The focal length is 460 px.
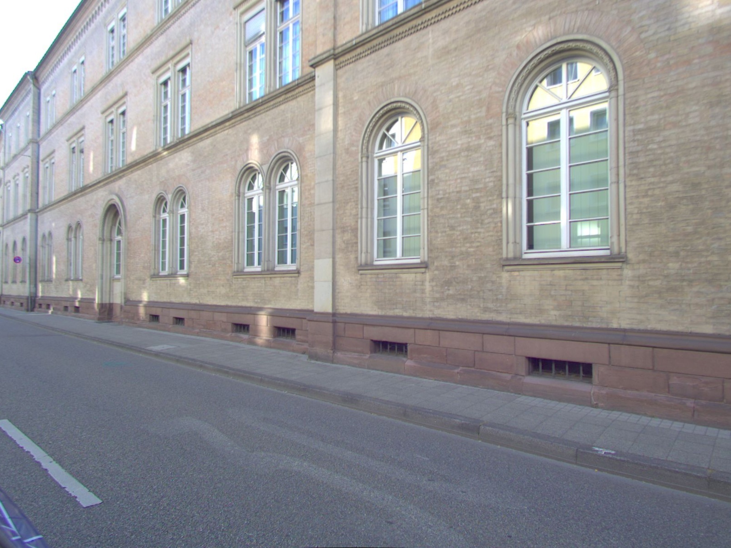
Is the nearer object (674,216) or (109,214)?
(674,216)

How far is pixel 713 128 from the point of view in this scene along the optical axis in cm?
493

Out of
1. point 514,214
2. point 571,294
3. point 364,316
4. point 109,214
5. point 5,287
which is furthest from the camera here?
point 5,287

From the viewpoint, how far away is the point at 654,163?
526 centimetres

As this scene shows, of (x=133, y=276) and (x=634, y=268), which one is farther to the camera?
(x=133, y=276)

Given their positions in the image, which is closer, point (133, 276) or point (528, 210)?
point (528, 210)

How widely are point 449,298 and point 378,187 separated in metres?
2.64

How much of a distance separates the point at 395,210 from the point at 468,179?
210cm

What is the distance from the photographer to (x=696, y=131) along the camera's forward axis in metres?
5.07

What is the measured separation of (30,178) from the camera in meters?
27.1

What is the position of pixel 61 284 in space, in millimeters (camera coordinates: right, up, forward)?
(-15662, -524, 23231)

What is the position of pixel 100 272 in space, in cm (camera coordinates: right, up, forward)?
(-1127, 5, 1918)

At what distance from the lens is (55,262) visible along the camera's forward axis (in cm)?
2418

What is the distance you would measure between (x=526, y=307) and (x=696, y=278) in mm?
1933

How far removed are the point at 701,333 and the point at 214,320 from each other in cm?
1081

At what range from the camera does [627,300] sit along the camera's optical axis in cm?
546

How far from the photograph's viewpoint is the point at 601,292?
5635 mm

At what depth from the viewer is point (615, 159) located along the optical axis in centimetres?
556

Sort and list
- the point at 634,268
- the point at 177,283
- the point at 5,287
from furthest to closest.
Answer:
1. the point at 5,287
2. the point at 177,283
3. the point at 634,268

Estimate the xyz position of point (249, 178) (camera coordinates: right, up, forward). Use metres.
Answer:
(-3.06, 2.45, 11.96)

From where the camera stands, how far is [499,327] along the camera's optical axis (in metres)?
6.48

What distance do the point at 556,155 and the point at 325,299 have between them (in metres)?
4.71

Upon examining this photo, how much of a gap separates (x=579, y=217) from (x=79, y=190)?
77.2ft
